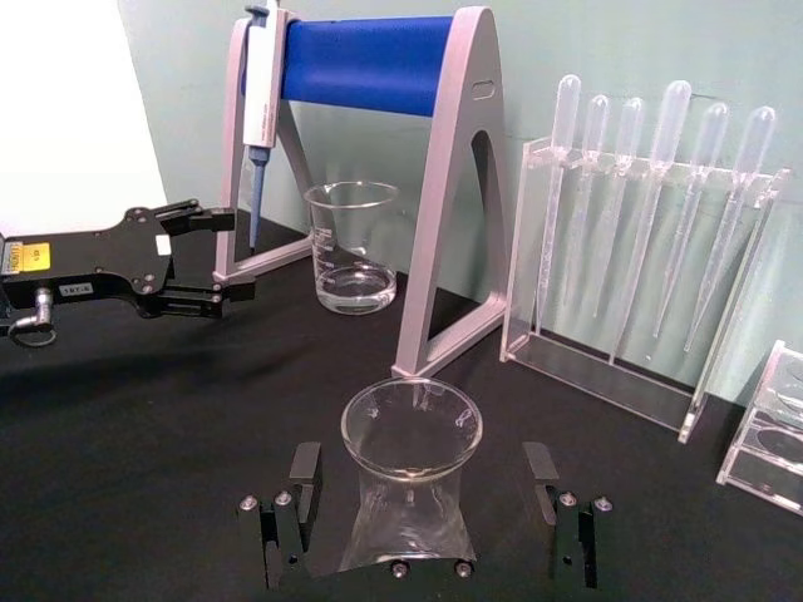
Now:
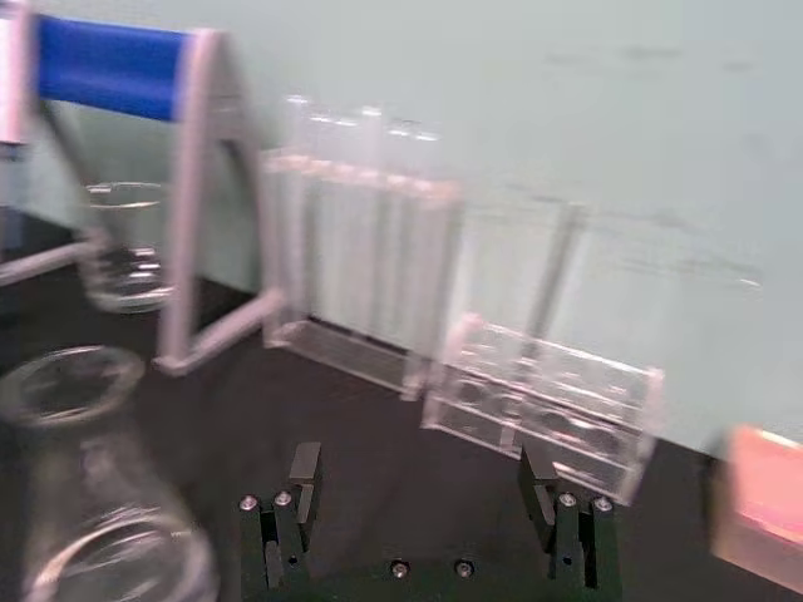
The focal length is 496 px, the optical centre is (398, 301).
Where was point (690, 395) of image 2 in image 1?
out of view
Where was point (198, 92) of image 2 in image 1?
[462, 78]
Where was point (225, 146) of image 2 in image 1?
[473, 138]
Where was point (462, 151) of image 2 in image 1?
[788, 131]
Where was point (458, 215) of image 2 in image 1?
[767, 214]
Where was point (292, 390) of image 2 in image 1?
[537, 414]
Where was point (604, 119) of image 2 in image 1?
out of view
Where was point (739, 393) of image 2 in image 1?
out of view
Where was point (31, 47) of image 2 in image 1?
[285, 52]
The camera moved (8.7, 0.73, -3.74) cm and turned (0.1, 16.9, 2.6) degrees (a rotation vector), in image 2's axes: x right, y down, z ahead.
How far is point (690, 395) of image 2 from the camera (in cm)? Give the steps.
Same point in image 1: out of view, so can't triangulate
Depth ≈ 38.9 cm
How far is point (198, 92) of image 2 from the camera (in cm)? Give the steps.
Same point in image 1: (462, 78)
Lens distortion: small
With the camera's turn undone = (462, 78) rotated by (-0.1, -16.9, -2.6) degrees = (304, 78)
Shift in x = 304 - 198 = 106 px
Pixels from centre = 304 - 398 = -94 px
Depth = (focal length × move right - pixels from centre × move ahead) / shift = (496 × 8.7 - (-94) × (-3.74)) / 106 = (4315.2 - 351.56) / 106 = 3963.64 / 106 = 37.4 cm
